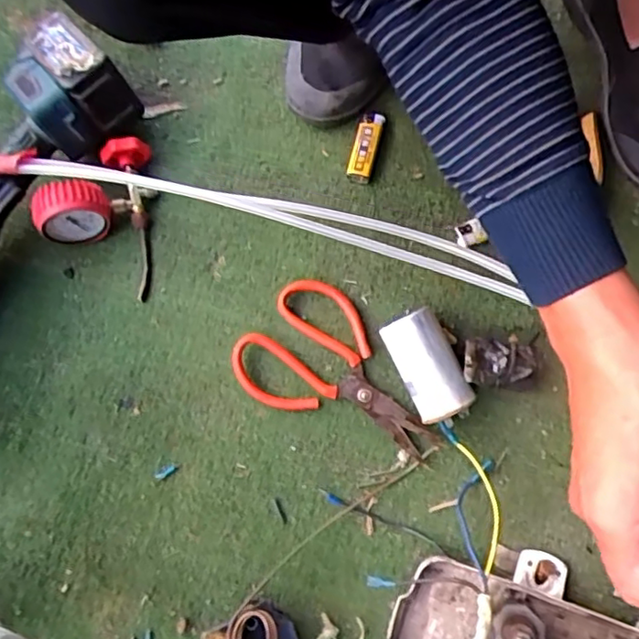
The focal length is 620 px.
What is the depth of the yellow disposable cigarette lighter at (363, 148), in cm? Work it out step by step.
Opposite edges: (375, 112), (356, 181)
True size across the view ≈ 7.1 cm
Apparent size = √((375 - 356)² + (181 - 112)²) = 72 px
Distance from the camera = focal length · true size / apparent size = 620 · 7.1 / 72 = 61.1 cm
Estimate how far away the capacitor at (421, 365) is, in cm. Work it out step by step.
Opposite edges: (403, 316), (452, 416)
True size across the view ≈ 9.7 cm
Apparent size = √((452 - 403)² + (416 - 316)²) = 111 px
Distance from the camera = focal length · true size / apparent size = 620 · 9.7 / 111 = 54.2 cm
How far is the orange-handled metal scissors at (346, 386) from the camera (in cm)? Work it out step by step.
Opposite edges: (276, 300), (438, 443)
True size across the view ≈ 19.1 cm
Apparent size = √((438 - 276)² + (443 - 300)²) = 216 px
Distance from the camera = focal length · true size / apparent size = 620 · 19.1 / 216 = 54.8 cm
